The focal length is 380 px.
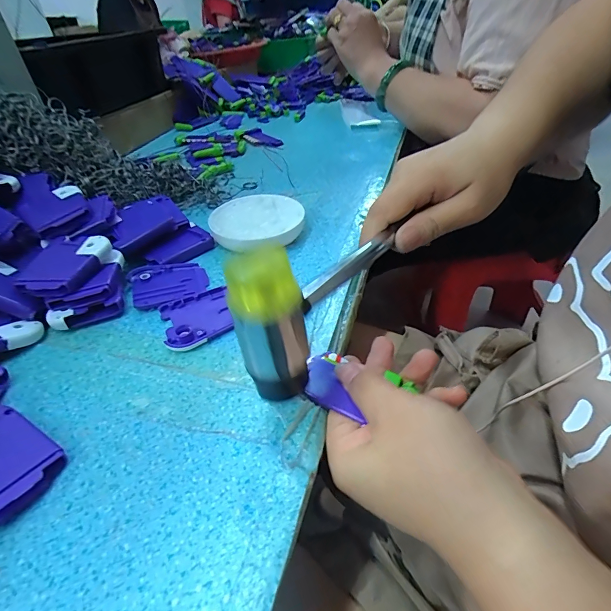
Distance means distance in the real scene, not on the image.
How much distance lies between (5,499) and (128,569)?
0.069 metres

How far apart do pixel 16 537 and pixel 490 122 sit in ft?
1.213

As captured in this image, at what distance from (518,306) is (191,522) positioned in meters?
1.322

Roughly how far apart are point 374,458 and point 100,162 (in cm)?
41.7

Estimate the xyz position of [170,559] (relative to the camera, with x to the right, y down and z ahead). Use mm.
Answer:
(-59, 112, 166)

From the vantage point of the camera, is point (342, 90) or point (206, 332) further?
point (342, 90)

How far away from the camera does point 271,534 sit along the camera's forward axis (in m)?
0.171

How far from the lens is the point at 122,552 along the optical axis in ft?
0.555

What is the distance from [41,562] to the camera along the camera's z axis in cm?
16.7

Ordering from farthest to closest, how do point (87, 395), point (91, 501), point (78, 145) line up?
point (78, 145) > point (87, 395) > point (91, 501)

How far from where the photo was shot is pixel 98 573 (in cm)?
16.3

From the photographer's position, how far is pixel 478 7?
461 millimetres

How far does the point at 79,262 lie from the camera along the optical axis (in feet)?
0.944

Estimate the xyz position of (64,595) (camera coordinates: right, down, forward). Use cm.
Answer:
(-10.1, 12.1, 15.8)

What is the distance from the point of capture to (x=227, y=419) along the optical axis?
0.715 feet

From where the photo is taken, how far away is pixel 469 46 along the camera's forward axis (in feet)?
1.576

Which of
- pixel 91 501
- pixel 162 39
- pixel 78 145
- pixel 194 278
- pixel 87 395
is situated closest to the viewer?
pixel 91 501

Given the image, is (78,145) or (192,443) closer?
(192,443)

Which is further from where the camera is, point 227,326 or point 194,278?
point 194,278

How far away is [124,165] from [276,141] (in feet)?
0.879

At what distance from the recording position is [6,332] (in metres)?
0.262

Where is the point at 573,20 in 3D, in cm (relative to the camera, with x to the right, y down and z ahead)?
(21.4, -22.7, 30.1)

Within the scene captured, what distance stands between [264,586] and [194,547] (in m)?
0.036
